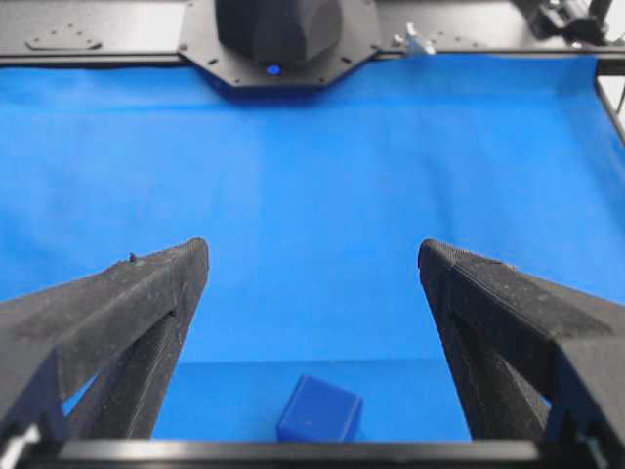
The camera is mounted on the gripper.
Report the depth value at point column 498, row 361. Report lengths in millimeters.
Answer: That's 134 mm.
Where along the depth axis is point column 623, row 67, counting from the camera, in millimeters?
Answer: Roughly 614 mm.
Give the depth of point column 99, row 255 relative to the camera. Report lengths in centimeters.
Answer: The camera is 46.6 cm from point column 99, row 255.
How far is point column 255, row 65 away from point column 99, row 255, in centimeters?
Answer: Estimated: 23.0 cm.
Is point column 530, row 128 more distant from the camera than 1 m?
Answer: No.
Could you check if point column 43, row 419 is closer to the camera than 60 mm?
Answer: No.
